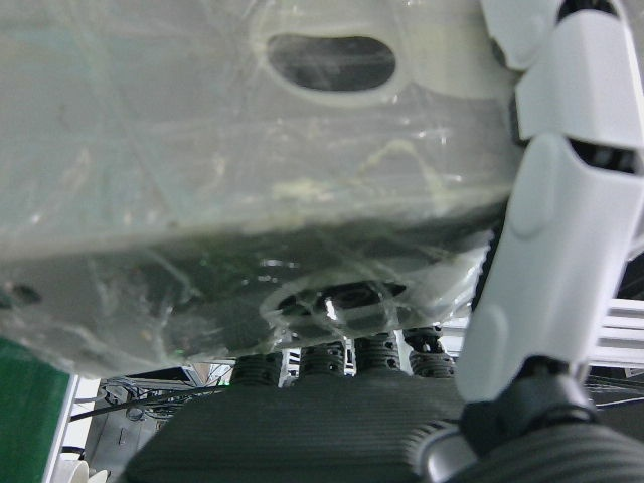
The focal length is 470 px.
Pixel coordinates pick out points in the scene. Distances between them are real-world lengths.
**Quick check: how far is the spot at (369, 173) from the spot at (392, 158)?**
Between the spot at (369, 173) and the spot at (392, 158), the distance is 8 millimeters.

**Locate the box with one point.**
(252, 151)

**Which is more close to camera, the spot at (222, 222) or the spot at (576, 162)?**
Looking at the spot at (222, 222) and the spot at (576, 162), the camera sits closer to the spot at (576, 162).

